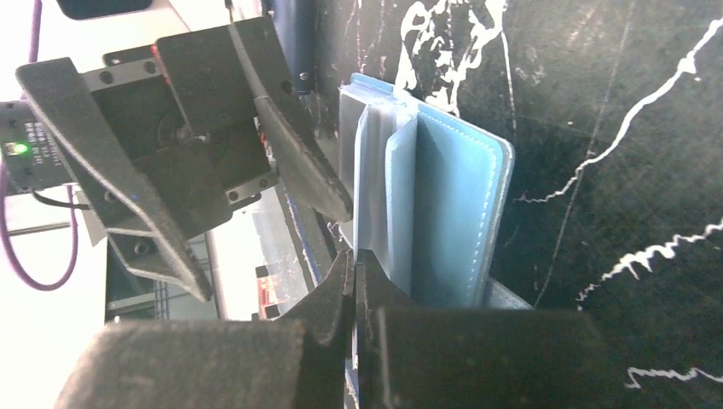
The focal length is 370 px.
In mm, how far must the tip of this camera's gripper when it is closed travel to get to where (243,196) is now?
103

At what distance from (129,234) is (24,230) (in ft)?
10.158

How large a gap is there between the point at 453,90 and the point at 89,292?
3.039 meters

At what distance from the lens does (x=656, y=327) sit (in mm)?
88

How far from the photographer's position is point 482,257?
112 mm

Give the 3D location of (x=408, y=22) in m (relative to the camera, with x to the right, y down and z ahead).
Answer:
(0.021, -0.082, 0.163)

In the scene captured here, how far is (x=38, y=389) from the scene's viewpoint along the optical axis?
208.1 cm

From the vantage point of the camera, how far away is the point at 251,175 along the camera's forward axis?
0.746ft

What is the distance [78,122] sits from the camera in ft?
0.507

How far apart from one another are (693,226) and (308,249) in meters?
0.381

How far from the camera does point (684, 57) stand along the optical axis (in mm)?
74

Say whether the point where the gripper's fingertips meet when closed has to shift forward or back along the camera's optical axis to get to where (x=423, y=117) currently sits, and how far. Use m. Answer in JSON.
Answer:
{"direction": "back", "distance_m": 0.020}

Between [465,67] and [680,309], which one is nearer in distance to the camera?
[680,309]

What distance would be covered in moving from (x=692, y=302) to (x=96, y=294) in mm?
3076

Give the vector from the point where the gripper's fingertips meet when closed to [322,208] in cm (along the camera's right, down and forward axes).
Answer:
(-1.2, -1.8, 3.8)

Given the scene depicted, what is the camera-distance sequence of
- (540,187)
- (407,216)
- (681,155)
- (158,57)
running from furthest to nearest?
(158,57) > (407,216) > (540,187) > (681,155)

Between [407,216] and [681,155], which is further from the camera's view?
[407,216]

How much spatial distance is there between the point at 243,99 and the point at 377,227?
11.9 centimetres

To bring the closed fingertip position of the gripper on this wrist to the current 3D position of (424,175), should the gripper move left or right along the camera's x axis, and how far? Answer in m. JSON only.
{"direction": "right", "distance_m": 0.030}

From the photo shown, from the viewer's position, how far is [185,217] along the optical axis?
0.656 feet

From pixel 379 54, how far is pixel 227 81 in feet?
0.272

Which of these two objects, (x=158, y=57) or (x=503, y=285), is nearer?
(x=503, y=285)

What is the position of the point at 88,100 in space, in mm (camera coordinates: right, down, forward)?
(-119, -46, 158)

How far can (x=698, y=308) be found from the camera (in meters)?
0.080

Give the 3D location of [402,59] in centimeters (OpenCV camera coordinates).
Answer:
(1.9, -7.0, 17.2)

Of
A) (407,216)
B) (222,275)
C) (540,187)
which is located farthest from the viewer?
(222,275)

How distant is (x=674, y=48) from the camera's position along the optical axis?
7.6 centimetres
